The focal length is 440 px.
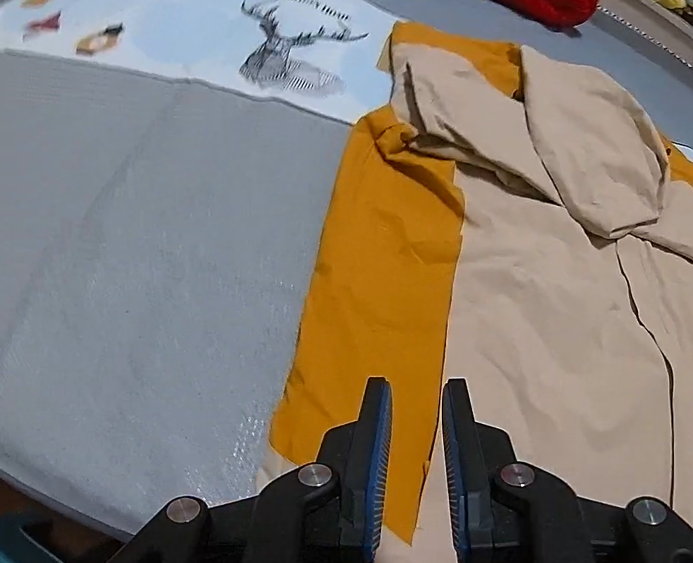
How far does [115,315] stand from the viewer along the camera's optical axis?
0.876 feet

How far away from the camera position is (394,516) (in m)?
0.232

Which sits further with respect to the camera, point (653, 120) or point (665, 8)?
point (665, 8)

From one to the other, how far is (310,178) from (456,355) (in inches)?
7.41

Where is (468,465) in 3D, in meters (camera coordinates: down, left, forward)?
(0.037, -0.023, 0.078)

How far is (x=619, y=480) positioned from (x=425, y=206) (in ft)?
0.906

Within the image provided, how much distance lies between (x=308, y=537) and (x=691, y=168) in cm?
77.3

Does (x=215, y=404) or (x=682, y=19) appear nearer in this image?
(x=215, y=404)

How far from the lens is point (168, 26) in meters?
0.447

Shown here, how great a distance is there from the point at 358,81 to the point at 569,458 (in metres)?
0.427

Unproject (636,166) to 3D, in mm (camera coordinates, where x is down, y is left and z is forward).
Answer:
(-142, -343, 423)

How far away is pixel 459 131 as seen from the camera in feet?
1.252

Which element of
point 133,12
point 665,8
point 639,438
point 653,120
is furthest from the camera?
point 665,8

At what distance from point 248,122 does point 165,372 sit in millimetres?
240

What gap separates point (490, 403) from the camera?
10.90 inches

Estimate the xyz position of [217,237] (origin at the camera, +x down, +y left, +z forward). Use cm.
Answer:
(-3.2, 9.7, 31.4)

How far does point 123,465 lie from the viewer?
22.1cm

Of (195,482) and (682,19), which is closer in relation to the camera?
(195,482)

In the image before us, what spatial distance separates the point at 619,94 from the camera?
1.696 feet

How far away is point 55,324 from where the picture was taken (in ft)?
0.831

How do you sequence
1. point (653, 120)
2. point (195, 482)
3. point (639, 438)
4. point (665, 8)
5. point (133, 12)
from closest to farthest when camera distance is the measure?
point (195, 482), point (639, 438), point (133, 12), point (653, 120), point (665, 8)

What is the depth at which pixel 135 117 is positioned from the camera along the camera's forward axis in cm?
35.9

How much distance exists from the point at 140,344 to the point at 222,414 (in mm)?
72
